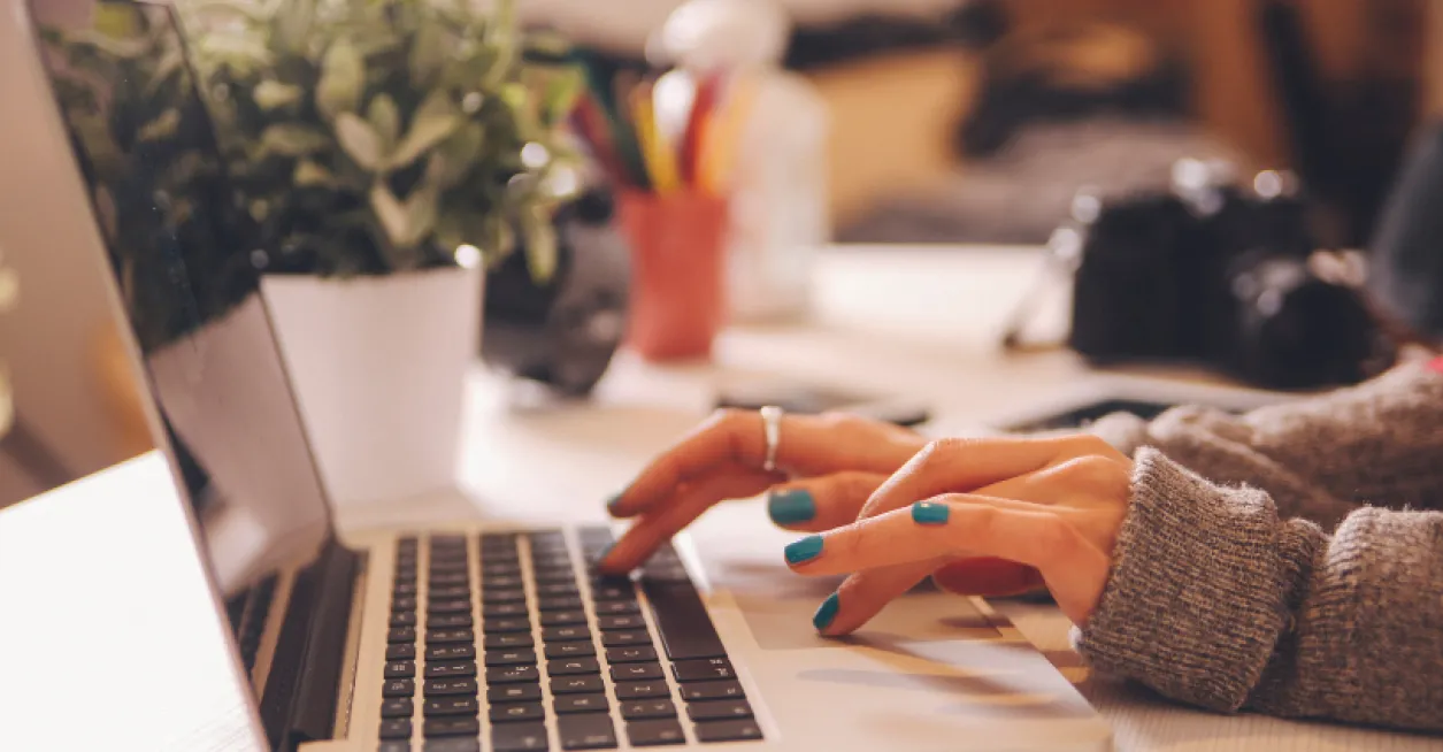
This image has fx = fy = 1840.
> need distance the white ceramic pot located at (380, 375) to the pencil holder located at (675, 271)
324 millimeters
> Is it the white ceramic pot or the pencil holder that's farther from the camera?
the pencil holder
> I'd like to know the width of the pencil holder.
59 millimeters
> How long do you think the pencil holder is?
106 millimeters
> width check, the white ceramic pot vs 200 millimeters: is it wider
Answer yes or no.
no
